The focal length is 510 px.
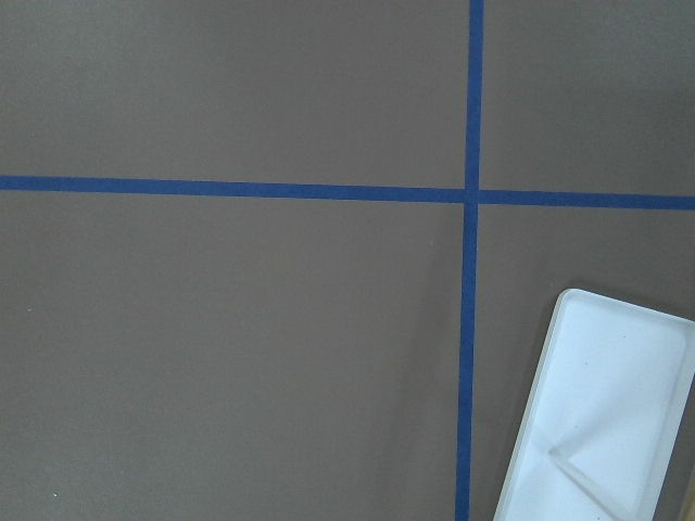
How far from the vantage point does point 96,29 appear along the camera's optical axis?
13.75 inches

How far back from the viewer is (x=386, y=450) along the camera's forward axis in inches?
14.08

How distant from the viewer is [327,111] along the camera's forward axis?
0.35 m

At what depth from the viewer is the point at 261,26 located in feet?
1.15

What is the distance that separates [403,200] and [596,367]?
181 millimetres

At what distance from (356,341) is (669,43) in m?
0.31

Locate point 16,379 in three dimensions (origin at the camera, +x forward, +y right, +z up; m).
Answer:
(0.352, -0.232, -0.081)

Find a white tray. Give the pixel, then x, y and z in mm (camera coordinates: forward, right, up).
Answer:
(607, 414), at (357, 184, -107)

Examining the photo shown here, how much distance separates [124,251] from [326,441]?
0.19 metres

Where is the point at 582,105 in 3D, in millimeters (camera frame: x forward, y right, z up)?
(357, 166, 112)

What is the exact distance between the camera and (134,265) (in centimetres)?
35.2

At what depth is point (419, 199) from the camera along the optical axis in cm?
35.6

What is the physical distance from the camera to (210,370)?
35.4cm

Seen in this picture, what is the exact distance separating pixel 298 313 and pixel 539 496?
215mm

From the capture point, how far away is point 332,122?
0.35m
